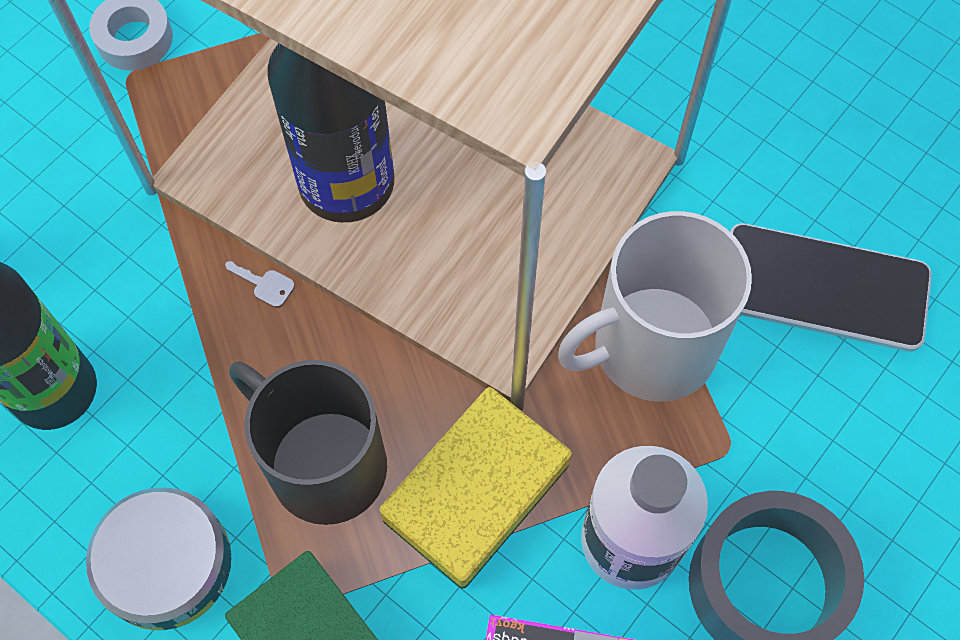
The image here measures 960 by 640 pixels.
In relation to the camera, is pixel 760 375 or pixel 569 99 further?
pixel 760 375

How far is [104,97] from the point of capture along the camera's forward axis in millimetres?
781

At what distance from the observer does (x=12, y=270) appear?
719mm

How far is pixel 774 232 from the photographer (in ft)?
2.883

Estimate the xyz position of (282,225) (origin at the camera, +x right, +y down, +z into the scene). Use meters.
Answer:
(-0.140, -0.067, 0.876)

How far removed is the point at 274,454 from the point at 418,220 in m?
0.195

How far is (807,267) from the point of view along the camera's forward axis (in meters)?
0.868

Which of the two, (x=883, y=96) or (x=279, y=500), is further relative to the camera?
(x=883, y=96)

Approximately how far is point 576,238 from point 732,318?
169 millimetres

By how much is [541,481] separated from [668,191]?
250 millimetres

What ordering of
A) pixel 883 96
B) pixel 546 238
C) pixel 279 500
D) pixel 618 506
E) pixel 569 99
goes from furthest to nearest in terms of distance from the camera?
pixel 883 96, pixel 546 238, pixel 279 500, pixel 618 506, pixel 569 99

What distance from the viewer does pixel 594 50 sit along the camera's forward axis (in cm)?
56.9

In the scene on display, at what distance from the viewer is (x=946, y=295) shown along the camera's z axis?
0.868 m

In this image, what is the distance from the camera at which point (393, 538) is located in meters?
0.798

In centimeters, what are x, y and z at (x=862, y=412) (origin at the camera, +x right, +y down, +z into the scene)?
(25.9, 6.3, 83.4)

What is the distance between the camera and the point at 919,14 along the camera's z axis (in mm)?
963

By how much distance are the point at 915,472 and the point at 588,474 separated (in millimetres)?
217
